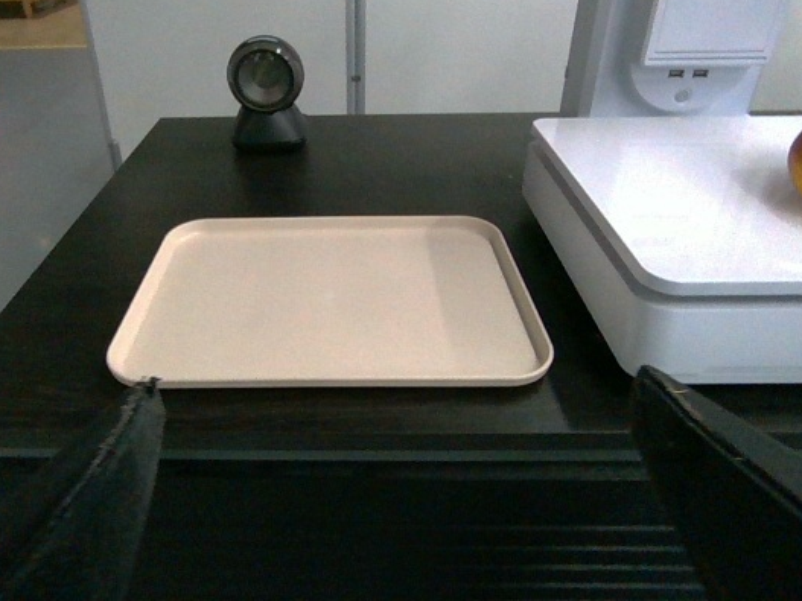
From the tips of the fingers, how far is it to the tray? 0.380 m
